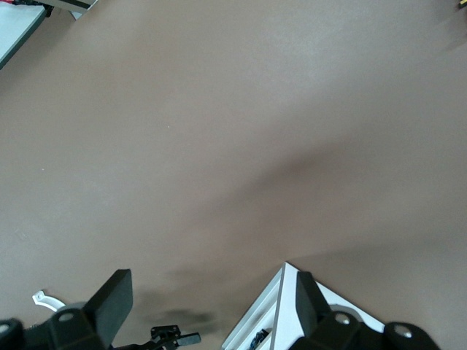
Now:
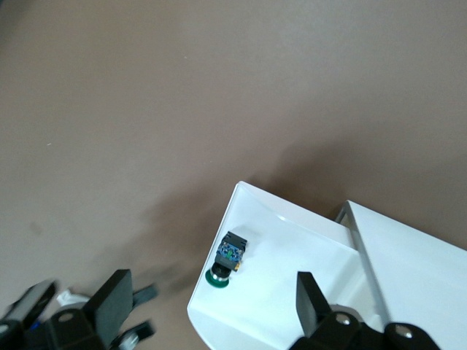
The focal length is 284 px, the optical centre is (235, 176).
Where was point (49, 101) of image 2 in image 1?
[47, 136]
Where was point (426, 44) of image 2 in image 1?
[357, 159]
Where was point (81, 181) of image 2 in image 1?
[67, 205]
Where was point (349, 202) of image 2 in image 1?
[286, 265]
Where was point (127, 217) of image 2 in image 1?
[103, 241]
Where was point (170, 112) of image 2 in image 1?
[150, 166]
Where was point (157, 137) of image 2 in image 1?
[137, 183]
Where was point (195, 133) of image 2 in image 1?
[169, 186]
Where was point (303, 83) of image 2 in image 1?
[260, 167]
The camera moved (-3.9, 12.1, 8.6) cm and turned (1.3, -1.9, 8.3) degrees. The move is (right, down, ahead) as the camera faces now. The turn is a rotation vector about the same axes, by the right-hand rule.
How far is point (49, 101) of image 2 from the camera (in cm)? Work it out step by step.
Same point in image 1: (47, 136)
Lens distortion: small
Without the rotation = (47, 136) rotated by (-1.3, 1.9, -8.3) degrees = (57, 170)
Disparity in y = 170 - 101 = 69 px
Pixels from centre = 170 - 176 = -6 px
Depth = (focal length * move down - pixels from centre * move ahead) / disparity = (284 * 12.1 - (-6) * 8.6) / 69 = (3436.4 - (-51.6)) / 69 = 3488 / 69 = 50.6 cm
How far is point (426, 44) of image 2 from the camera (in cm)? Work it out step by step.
Same point in image 1: (357, 159)
Lens distortion: small
Without the rotation = (357, 159) rotated by (-1.3, 1.9, -8.3) degrees = (365, 147)
Disparity in y = 147 - 44 = 103 px
Pixels from centre = 147 - 176 = -29 px
Depth = (focal length * move down - pixels from centre * move ahead) / disparity = (284 * 12.1 - (-29) * 8.6) / 103 = (3436.4 - (-249.4)) / 103 = 3685.8 / 103 = 35.8 cm
